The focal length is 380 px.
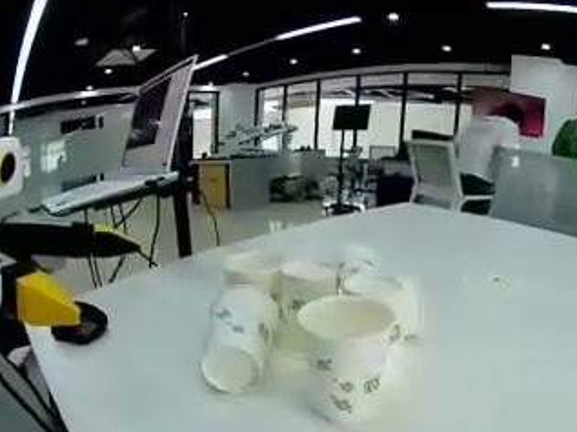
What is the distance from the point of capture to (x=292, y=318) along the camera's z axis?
0.368 meters

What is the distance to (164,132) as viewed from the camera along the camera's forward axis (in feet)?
2.574

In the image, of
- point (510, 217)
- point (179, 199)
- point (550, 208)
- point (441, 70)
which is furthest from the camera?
point (441, 70)

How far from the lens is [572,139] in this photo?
6.166ft

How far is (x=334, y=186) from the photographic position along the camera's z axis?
17.976ft

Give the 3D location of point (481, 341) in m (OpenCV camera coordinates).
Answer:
(0.214, 0.137, 0.373)

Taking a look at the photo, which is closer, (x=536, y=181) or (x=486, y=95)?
(x=536, y=181)

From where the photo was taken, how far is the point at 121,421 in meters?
0.279

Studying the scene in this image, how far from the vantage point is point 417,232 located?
90.1 cm

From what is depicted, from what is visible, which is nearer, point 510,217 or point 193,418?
point 193,418

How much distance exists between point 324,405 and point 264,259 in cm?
19.2

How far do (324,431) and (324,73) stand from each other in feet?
19.578

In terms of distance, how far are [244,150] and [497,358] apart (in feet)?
17.952

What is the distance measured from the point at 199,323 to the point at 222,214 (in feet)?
15.544

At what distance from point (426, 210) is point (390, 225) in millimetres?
289

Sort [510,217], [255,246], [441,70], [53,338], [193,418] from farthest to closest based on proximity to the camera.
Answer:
[441,70]
[510,217]
[255,246]
[53,338]
[193,418]

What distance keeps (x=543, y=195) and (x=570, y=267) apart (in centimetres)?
88.9

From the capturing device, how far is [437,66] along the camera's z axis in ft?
17.286

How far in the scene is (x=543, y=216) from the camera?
4.450 ft

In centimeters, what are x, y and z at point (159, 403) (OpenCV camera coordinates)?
(-12.5, 15.8, 30.5)

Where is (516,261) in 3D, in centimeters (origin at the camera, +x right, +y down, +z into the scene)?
(45.2, 7.7, 67.1)

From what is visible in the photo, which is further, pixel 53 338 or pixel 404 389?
pixel 53 338

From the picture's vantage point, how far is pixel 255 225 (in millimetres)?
4425
